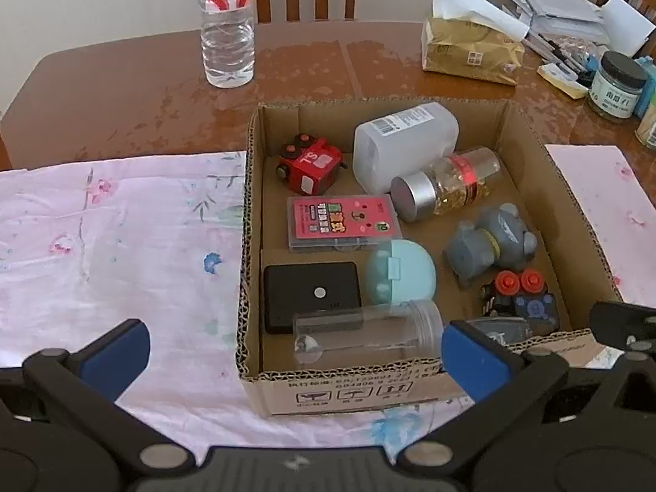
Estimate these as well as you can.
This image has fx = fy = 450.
Question: Who's closer to the camera, the red toy at (309, 164) or the shallow cardboard box at (571, 259)?
Answer: The shallow cardboard box.

Question: I'm about to grab the red toy at (309, 164). How wide is it?
Answer: 2.1 inches.

